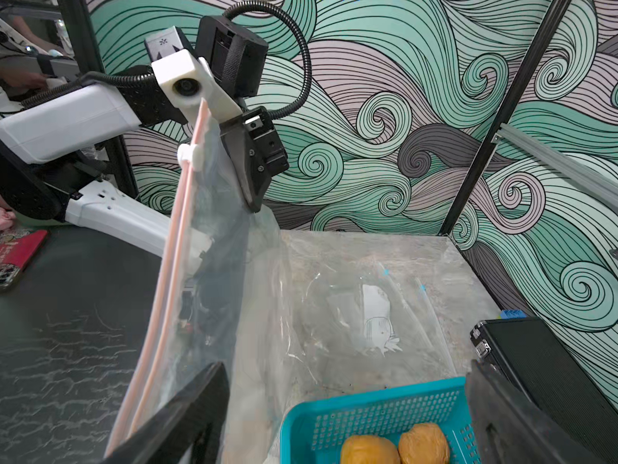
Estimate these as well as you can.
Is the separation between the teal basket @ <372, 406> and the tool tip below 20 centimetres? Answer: No
